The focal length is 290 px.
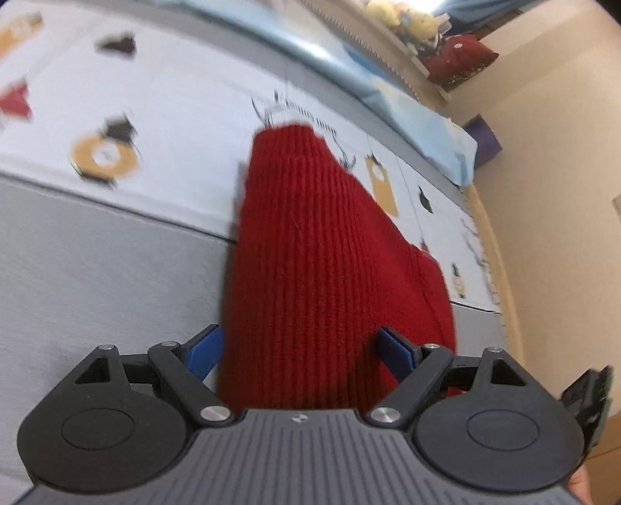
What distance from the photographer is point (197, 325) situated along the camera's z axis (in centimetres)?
19.1

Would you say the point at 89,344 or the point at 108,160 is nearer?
the point at 89,344

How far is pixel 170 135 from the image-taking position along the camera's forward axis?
9.26 inches

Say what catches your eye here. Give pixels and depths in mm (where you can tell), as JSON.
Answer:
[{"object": "beige wall", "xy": [563, 194]}, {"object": "grey cover", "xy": [97, 272], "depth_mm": 157}, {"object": "folded dark red knit garment", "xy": [330, 253], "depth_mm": 173}]

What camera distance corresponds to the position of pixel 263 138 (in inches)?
8.92

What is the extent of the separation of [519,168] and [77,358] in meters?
1.56

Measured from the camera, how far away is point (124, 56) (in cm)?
22.6

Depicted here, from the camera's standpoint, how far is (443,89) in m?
1.16

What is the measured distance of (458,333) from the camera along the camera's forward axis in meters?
0.47

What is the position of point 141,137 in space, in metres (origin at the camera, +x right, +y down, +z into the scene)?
(-0.145, -0.110, 0.214)

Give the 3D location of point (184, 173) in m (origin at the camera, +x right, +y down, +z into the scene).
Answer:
(-0.104, -0.076, 0.232)

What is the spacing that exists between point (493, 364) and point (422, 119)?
86.0 centimetres

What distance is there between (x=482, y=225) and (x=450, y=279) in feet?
1.45

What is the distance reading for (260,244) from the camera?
180 mm

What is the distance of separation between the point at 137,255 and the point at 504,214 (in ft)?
4.60

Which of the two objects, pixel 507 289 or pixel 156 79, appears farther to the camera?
pixel 507 289

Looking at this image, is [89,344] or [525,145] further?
[525,145]

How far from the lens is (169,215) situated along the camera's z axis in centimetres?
20.8
